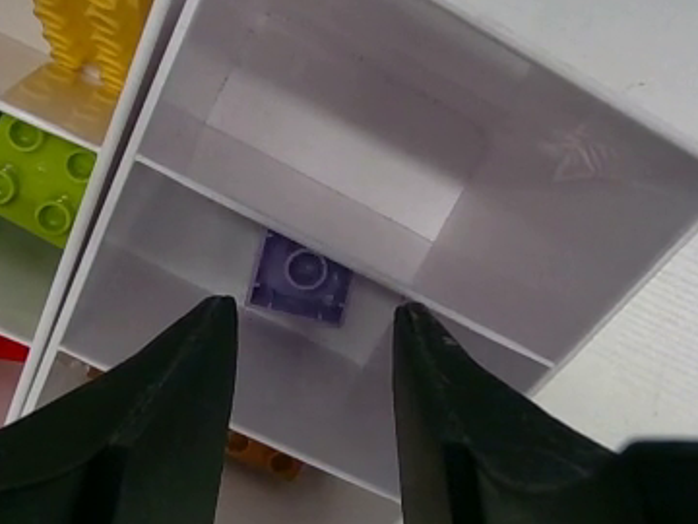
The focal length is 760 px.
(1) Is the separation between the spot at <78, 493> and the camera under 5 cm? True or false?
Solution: false
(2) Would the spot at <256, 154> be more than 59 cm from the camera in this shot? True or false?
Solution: false
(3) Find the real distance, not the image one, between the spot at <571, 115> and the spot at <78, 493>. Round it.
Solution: 11 cm
